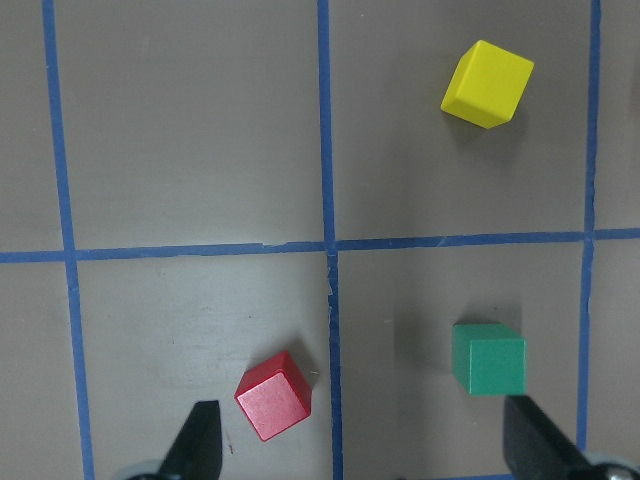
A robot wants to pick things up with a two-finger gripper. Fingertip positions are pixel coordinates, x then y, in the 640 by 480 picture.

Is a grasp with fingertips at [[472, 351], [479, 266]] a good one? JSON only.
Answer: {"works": false, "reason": "finger_hits_object"}

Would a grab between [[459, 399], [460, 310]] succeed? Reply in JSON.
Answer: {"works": true}

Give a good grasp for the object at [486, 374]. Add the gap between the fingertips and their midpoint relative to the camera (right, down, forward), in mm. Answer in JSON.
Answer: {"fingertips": [[446, 379], [522, 329]], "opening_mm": 83, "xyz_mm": [145, 105, 421]}

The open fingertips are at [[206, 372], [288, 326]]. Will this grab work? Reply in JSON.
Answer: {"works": false, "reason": "misses"}

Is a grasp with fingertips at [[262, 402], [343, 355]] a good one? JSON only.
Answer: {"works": false, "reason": "finger_hits_object"}

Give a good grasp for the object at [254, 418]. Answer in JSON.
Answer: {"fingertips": [[232, 377], [317, 404]]}

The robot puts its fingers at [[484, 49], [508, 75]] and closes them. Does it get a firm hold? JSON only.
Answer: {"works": false, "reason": "finger_hits_object"}

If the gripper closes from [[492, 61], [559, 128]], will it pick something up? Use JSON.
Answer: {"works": false, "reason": "finger_hits_object"}

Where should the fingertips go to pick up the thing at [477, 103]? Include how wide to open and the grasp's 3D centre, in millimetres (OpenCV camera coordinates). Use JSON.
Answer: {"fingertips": [[435, 91], [520, 102]], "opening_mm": 75, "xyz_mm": [132, -123, 398]}

